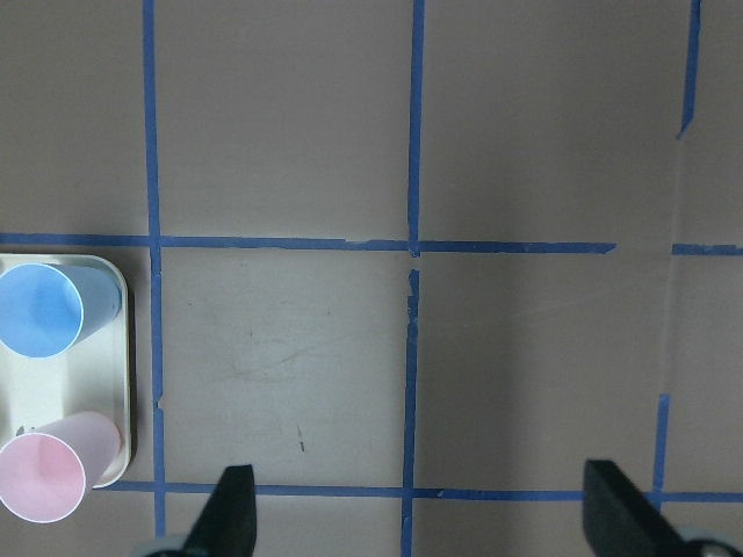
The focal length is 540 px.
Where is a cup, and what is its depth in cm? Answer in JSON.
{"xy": [55, 463], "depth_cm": 46.2}
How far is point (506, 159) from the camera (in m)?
0.482
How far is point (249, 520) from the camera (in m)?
0.127
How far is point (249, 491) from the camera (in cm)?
13.0
